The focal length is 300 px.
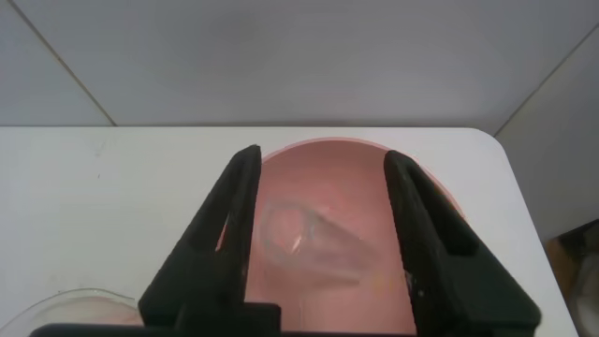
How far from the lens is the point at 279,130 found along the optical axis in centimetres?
30.3

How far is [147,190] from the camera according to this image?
0.891 ft

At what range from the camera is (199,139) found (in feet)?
0.983

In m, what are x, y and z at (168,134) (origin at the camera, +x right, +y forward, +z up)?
(-0.129, 0.303, 0.038)

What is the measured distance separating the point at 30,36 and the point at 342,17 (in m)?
0.225

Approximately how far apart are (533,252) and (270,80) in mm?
255

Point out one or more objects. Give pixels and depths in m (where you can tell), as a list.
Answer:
- clear tube (309, 238)
- bowl (327, 187): 0.231 m

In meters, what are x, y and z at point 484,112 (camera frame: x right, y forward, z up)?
(0.183, 0.296, 0.058)

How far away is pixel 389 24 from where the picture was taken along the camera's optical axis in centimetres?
21.2

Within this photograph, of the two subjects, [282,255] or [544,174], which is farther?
[544,174]

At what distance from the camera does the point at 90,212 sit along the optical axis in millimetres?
261

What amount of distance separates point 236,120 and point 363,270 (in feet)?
0.596

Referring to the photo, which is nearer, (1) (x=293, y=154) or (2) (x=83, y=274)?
(1) (x=293, y=154)

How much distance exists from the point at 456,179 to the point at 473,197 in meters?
0.021

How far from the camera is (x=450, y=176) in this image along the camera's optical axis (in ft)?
0.907

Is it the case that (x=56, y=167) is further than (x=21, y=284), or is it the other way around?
(x=56, y=167)

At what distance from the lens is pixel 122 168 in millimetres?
284

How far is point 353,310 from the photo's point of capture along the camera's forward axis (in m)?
0.212
